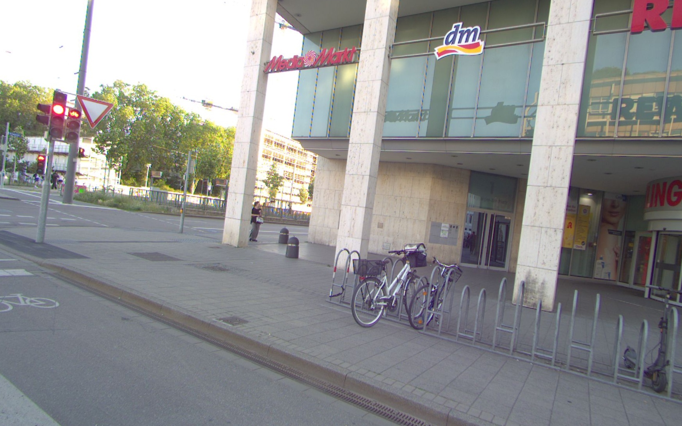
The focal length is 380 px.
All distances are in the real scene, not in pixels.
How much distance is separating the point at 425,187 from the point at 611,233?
9.45m

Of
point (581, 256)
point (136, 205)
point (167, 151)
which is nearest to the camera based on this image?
point (581, 256)

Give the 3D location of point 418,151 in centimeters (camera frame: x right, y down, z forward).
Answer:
(293, -222, 1457)

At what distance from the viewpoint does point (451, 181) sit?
55.3 feet

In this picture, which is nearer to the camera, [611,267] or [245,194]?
[245,194]

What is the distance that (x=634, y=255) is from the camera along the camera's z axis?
17.5 metres

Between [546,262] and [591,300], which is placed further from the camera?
[591,300]

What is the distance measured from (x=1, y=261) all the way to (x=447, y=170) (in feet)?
48.6

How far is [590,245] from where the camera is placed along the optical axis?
65.2 ft

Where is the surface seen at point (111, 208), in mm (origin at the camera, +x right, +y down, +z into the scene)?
(-15505, -307, 26192)

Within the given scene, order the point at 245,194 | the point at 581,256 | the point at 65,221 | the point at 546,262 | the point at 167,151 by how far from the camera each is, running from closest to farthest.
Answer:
1. the point at 546,262
2. the point at 245,194
3. the point at 65,221
4. the point at 581,256
5. the point at 167,151

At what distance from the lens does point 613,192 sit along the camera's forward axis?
18.0 meters

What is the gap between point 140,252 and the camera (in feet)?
33.6

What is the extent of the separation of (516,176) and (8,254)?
56.7 ft

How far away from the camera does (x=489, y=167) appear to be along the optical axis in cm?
1561

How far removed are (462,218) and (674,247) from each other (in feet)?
28.1

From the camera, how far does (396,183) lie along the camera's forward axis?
1757 centimetres

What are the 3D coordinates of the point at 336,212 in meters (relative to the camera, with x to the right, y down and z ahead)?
(-0.24, -0.03, 18.92)

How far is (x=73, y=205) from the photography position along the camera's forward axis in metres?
23.1

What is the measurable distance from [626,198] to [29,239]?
23.2m

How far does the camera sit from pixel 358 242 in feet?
37.4

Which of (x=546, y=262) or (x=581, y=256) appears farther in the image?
(x=581, y=256)

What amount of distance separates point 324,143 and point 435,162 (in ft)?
15.8
